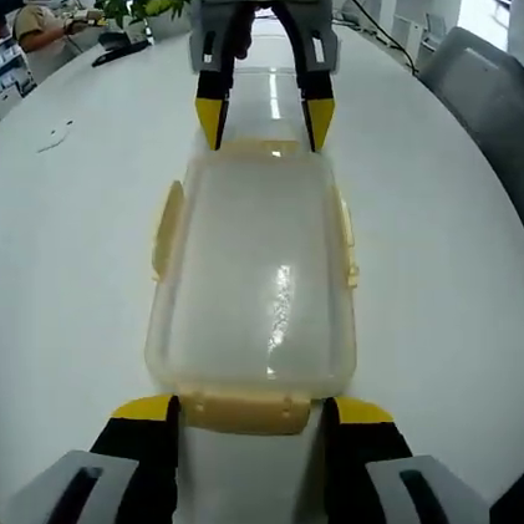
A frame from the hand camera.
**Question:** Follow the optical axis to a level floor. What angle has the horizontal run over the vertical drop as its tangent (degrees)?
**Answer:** 28 deg

